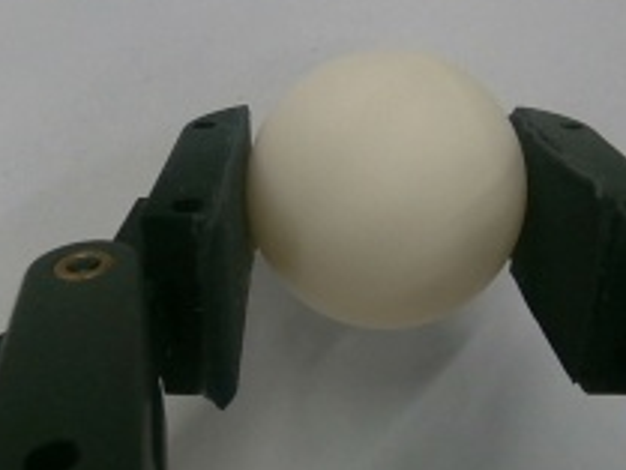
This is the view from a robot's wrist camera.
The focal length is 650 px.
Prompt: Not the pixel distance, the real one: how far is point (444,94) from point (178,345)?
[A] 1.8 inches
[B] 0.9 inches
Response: A

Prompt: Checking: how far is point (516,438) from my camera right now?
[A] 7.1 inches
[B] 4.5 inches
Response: B

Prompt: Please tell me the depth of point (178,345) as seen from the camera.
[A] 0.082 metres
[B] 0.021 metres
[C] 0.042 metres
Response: A

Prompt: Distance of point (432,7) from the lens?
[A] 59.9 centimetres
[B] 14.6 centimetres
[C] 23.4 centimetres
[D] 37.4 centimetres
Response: B

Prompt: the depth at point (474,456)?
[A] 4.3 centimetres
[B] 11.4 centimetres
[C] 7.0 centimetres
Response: B

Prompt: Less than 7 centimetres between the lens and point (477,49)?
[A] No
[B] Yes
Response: A

